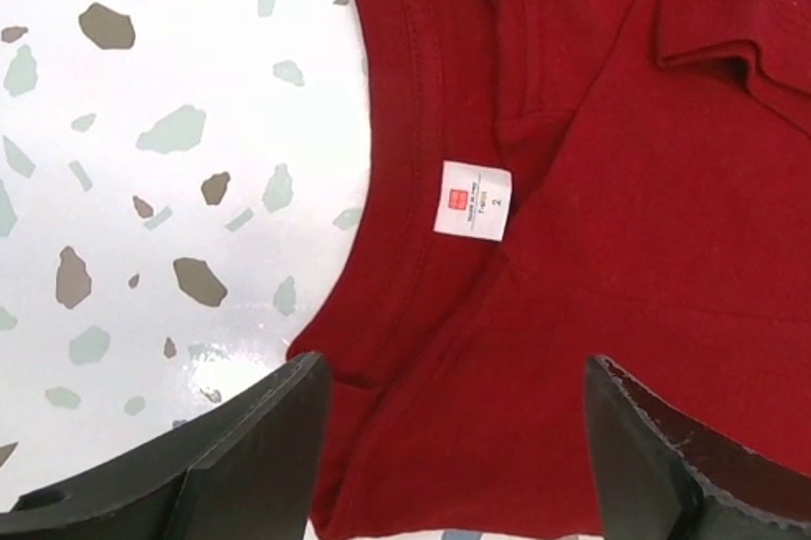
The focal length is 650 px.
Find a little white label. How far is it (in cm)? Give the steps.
Position in the image: (476, 192)
Edge pixels: (468, 237), (480, 167)
Span in pixels = sqrt((480 - 468)^2 + (237 - 167)^2) = 71 px
Physical span: about 2.5 cm
Distance from the camera = focal length * physical span / span in pixels = 650 * 2.5 / 71 = 22.9 cm
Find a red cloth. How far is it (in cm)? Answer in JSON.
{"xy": [745, 118], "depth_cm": 23.5}
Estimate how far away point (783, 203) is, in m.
0.238
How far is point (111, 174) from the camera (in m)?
0.219
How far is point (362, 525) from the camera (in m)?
0.227
